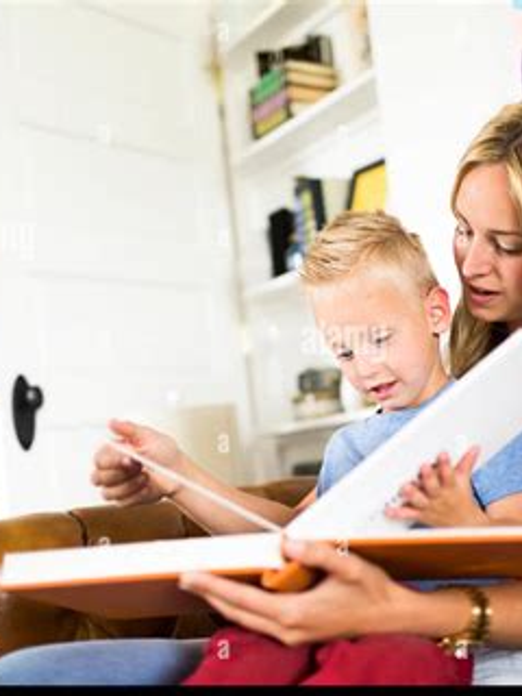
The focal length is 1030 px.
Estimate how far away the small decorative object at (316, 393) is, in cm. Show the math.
Opposite edges: (316, 367), (316, 417)
True size ≈ 14.5 cm
Apparent size = 417 − 367 = 50 px
Distance = focal length × true size / apparent size = 1030 × 14.5 / 50 = 298.7 cm
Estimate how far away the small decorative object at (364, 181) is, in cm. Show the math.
Opposite edges: (378, 160), (378, 210)
True size ≈ 13.9 cm
Apparent size = 210 − 160 = 50 px
Distance = focal length × true size / apparent size = 1030 × 13.9 / 50 = 286.3 cm
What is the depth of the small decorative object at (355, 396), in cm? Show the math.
Opposite edges: (340, 400), (371, 400)
True size ≈ 8.4 cm
Apparent size = 371 − 340 = 31 px
Distance = focal length × true size / apparent size = 1030 × 8.4 / 31 = 279.1 cm
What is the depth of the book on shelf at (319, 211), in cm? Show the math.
Opposite edges: (302, 175), (302, 249)
True size ≈ 21.1 cm
Apparent size = 249 − 175 = 74 px
Distance = focal length × true size / apparent size = 1030 × 21.1 / 74 = 293.7 cm
